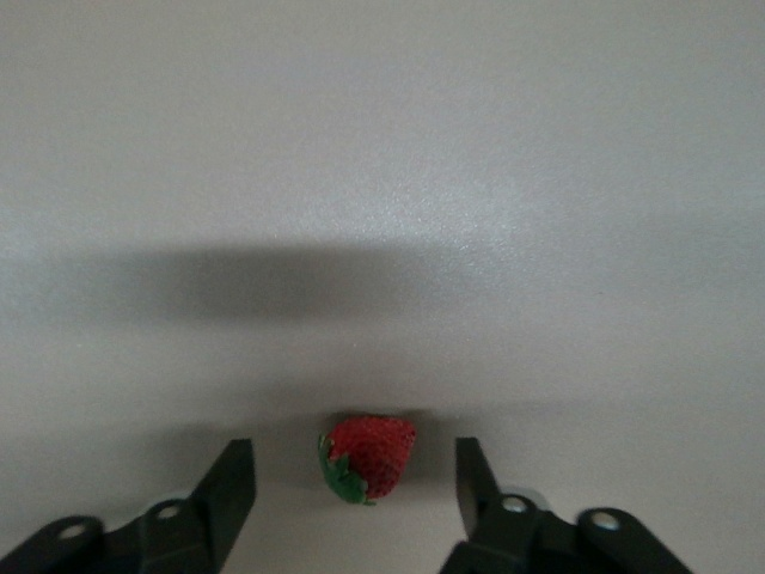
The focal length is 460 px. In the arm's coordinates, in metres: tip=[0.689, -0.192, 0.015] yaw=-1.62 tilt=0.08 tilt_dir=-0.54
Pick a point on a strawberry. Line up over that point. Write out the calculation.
Strawberry: pixel (365, 451)
Spot straight below the gripper: (355, 457)
Gap right in the picture ≈ 0.003 m
Gap up in the picture ≈ 0.002 m
Picture right, in the arm's axes = (cos(yaw), sin(yaw)) = (cos(-1.62), sin(-1.62)) = (-0.049, -0.999)
Picture up, in the arm's axes = (-sin(yaw), cos(yaw)) = (0.999, -0.049)
Move = gap right * picture right + gap up * picture up = 0.003 * (-0.049, -0.999) + 0.002 * (0.999, -0.049) = (0.002, -0.003) m
Goal = tip + move = (0.689, -0.192) + (0.002, -0.003) = (0.691, -0.195) m
Length of the move = sqrt(0.002^2 + (-0.003)^2) = 0.004 m
Already lined up (within 0.02 m)? 0.004 < 0.02, so yes
